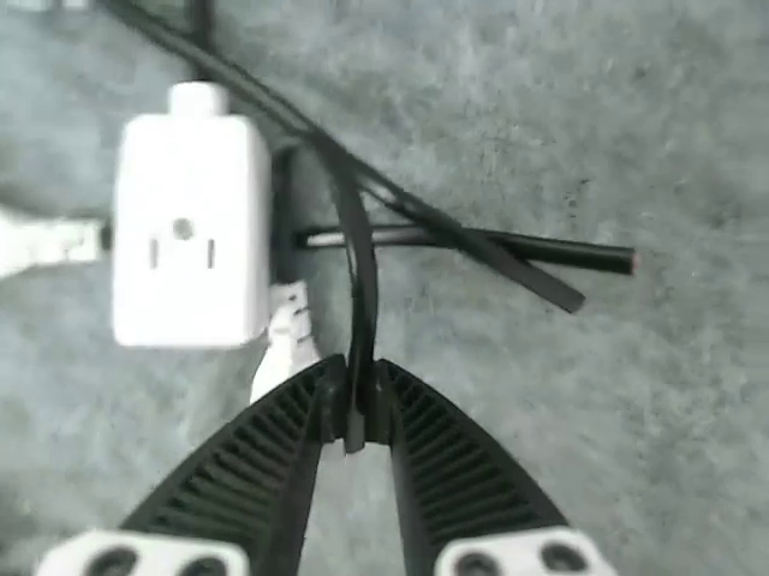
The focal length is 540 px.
From where the picture was taken, the white plug located at <190, 287> is about 4.7 inches away.
The maximum extent of the white plug located at <190, 287> is roughly 2.3 inches.
